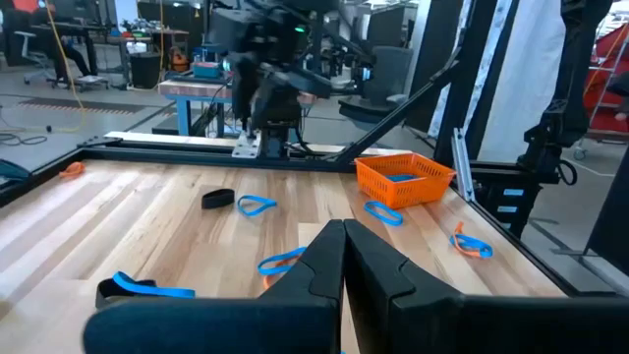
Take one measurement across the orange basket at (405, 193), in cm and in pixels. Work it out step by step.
Physical span ≈ 16.2 cm
Edge pixels: (359, 184), (452, 176)
Span in the image = sqrt((452 - 359)^2 + (184 - 176)^2) = 93 px
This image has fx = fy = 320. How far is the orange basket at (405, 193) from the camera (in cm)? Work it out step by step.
Depth = focal length * physical span / span in the image = 320 * 16.2 / 93 = 55.7 cm
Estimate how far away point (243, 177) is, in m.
0.595
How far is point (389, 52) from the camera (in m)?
2.485
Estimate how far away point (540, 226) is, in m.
2.276
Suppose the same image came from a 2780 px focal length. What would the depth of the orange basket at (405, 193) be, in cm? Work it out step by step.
Depth = focal length * physical span / span in the image = 2780 * 16.2 / 93 = 484.3 cm
